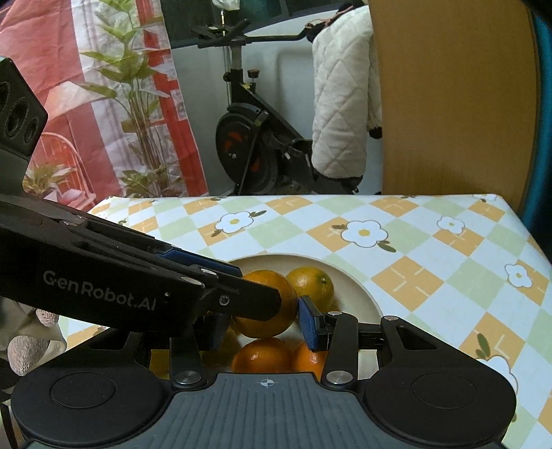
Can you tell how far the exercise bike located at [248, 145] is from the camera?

115.9 cm

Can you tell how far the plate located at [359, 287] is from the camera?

19.2 cm

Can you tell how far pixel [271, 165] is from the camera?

115.9 cm

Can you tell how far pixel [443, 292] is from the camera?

19.4 cm

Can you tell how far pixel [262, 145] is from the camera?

111.8 cm

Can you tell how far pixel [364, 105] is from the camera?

54.5 cm

